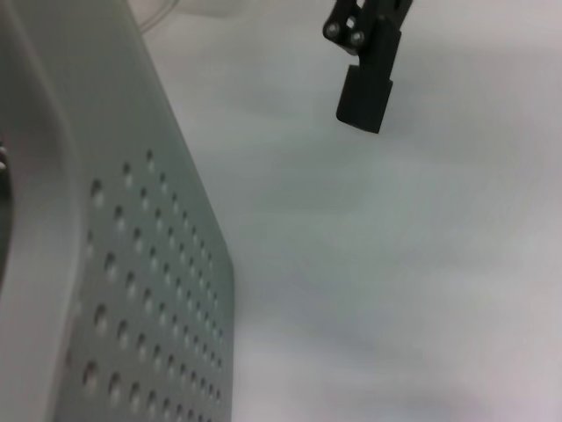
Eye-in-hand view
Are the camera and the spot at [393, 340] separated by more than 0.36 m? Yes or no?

No.

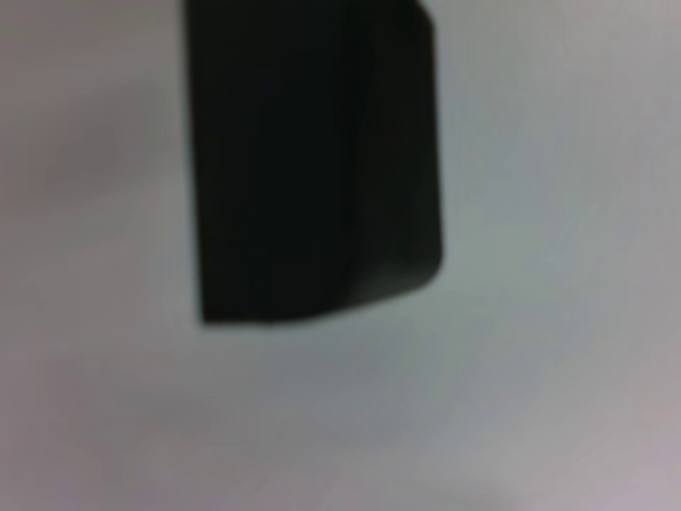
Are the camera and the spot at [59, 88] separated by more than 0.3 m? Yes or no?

No.

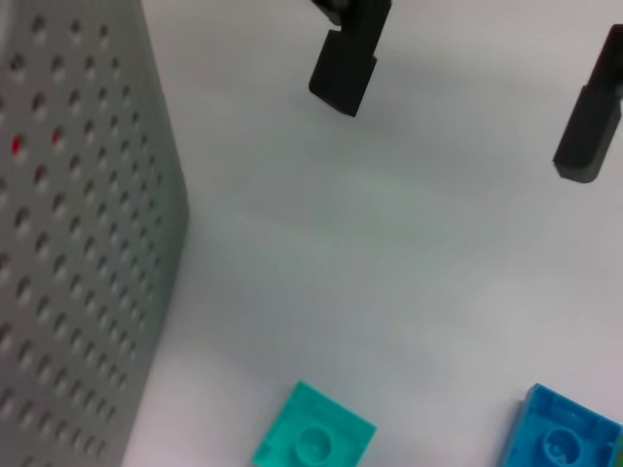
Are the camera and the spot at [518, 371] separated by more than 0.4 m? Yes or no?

No.

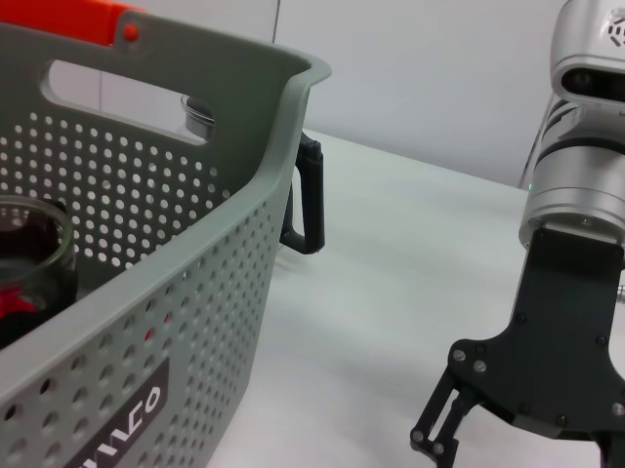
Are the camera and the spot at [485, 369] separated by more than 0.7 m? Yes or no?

No.

